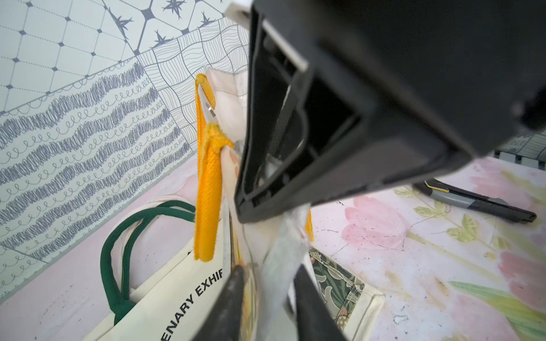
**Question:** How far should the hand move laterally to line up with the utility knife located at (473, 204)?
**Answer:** I'd say 33.4 cm to the right.

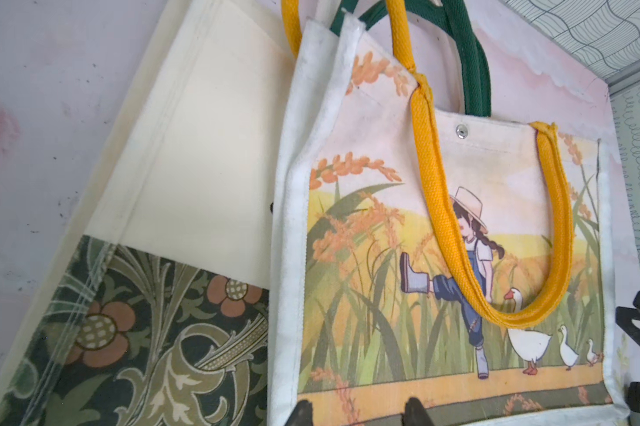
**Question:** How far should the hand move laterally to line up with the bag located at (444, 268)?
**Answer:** I'd say 6.3 cm to the right.

